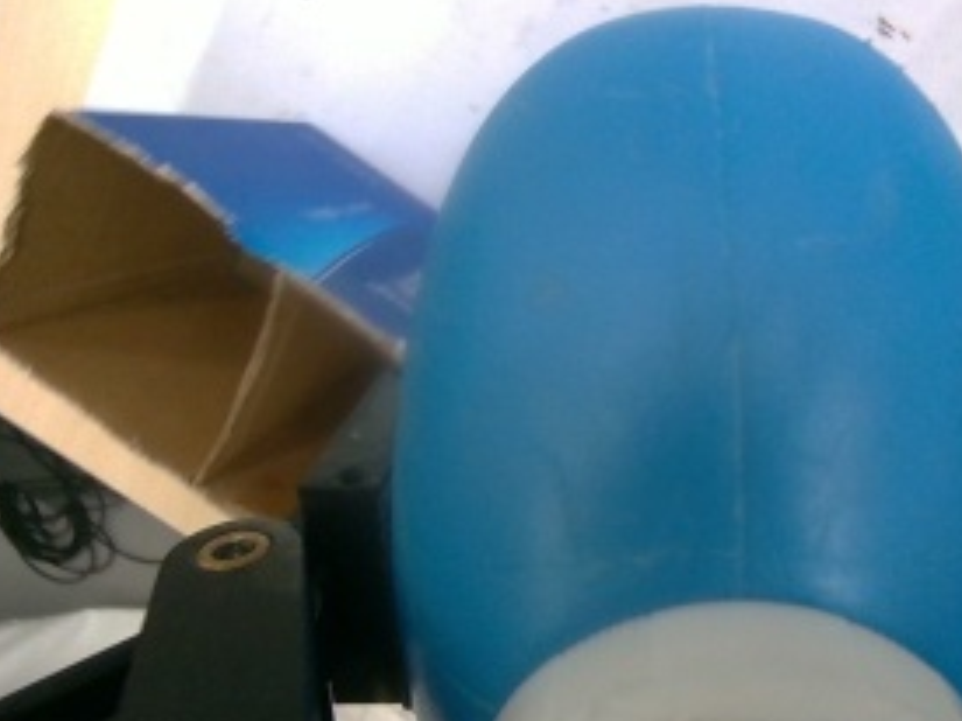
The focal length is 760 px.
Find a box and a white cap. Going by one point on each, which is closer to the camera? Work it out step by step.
Box: at (201, 285), depth ≈ 39.3 cm
White cap: at (729, 701), depth ≈ 5.0 cm
Compare the depths: 5.0 < 39.3
Closer: white cap
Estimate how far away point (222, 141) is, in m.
0.311
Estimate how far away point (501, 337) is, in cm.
6.9
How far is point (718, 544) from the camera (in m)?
0.062
